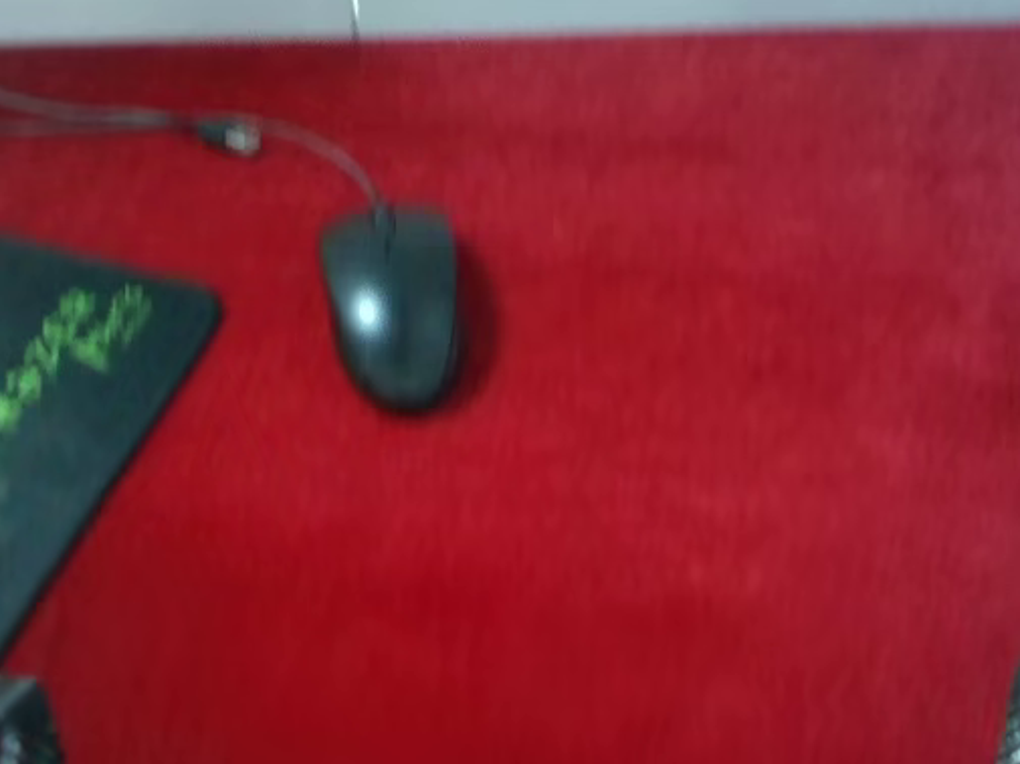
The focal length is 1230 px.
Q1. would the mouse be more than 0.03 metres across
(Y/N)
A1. Y.

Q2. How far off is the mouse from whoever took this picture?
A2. Estimated at 0.499 metres.

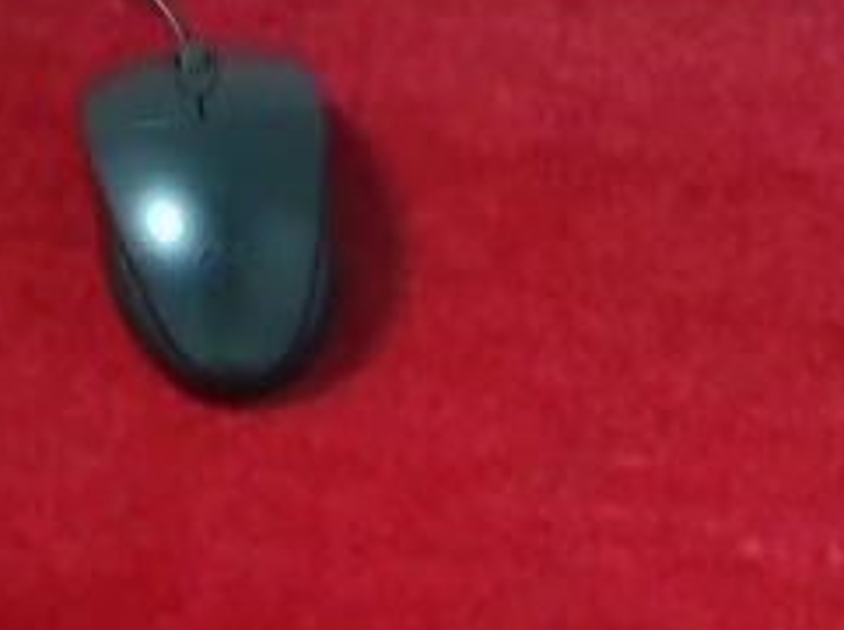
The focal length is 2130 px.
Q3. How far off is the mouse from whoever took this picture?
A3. Estimated at 0.485 metres.

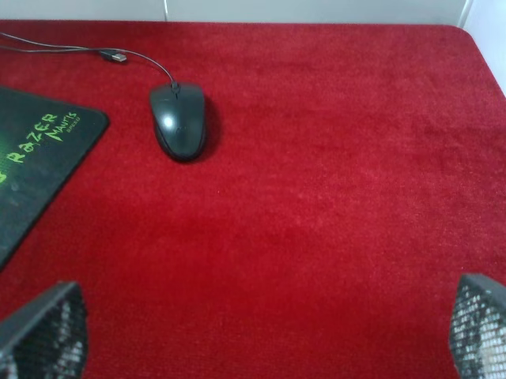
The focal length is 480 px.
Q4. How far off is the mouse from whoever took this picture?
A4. Estimated at 0.486 metres.

